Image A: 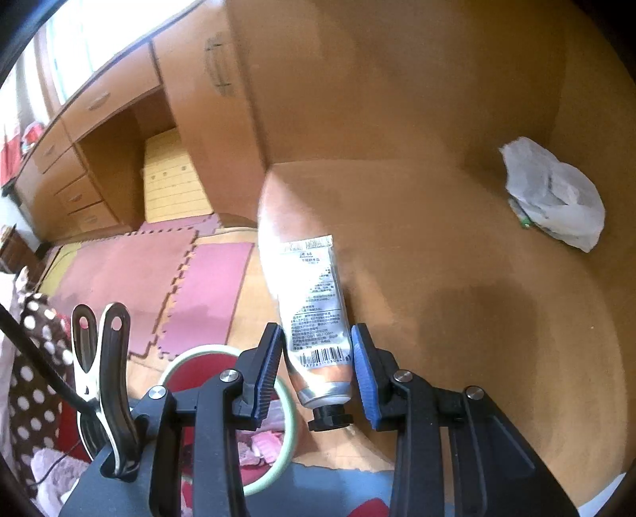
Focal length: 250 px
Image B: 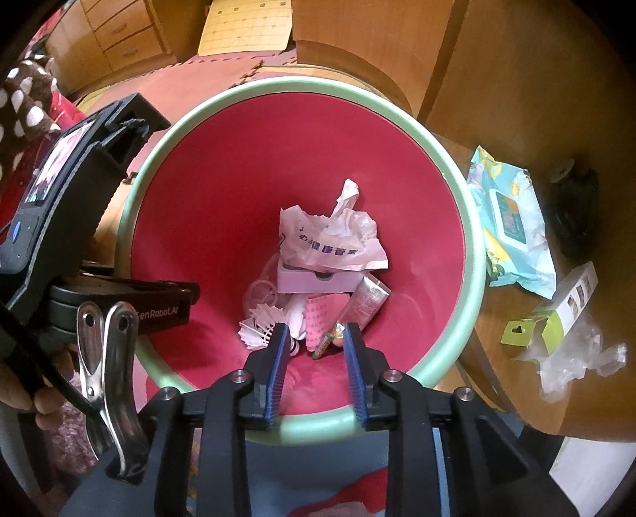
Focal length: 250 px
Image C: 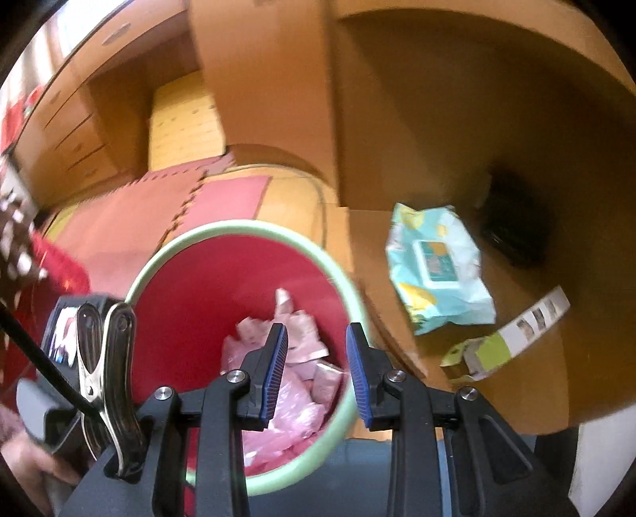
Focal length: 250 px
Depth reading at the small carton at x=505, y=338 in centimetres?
roughly 21.6 cm
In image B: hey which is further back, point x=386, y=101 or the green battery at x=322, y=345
the green battery at x=322, y=345
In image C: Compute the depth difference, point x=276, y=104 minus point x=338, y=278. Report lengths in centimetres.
roughly 30.3 cm
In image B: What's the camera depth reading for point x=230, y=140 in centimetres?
roughly 18.2 cm
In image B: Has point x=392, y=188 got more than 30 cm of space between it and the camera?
no
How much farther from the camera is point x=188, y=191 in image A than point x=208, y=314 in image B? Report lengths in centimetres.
73.6 cm
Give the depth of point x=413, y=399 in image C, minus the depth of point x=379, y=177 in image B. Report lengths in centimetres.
-14.5 cm
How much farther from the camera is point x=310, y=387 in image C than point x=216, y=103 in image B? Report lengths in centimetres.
16.4 cm
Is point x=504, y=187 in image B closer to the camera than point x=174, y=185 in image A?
yes
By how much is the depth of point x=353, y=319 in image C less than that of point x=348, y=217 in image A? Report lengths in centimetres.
3.3 cm
